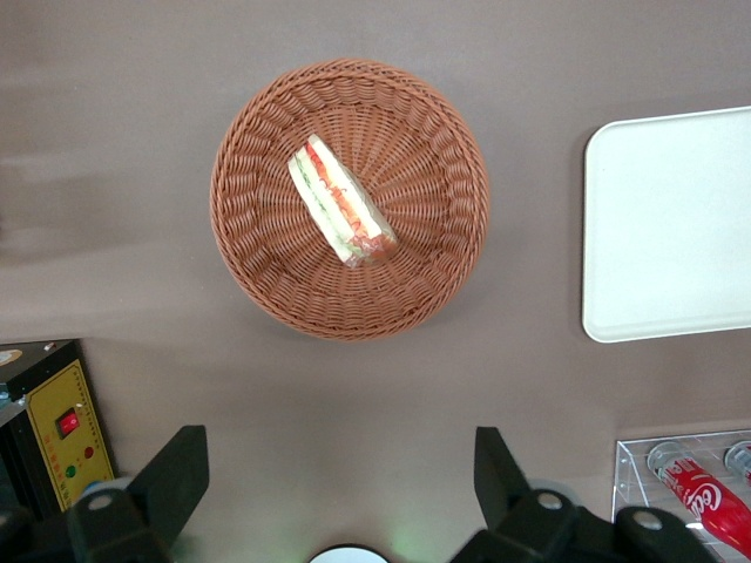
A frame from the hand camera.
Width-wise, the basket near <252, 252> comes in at 29.1 centimeters.
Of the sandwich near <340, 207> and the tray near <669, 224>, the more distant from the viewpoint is the tray.
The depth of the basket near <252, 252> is 51.5 centimeters.
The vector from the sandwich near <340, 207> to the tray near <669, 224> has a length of 39.5 centimeters.
